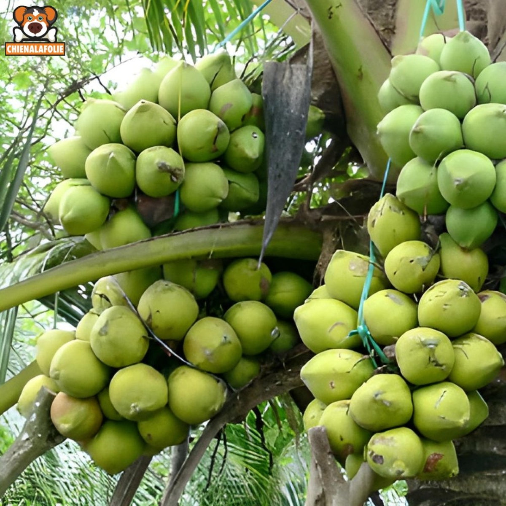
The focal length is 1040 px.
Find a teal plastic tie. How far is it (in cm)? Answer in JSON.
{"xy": [364, 295], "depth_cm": 287.1}
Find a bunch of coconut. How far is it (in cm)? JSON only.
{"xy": [141, 369], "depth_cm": 306.6}
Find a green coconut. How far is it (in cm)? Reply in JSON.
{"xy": [336, 374], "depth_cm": 277.1}
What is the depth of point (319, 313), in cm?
288.8
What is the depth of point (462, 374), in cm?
267.8
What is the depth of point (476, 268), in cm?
284.3
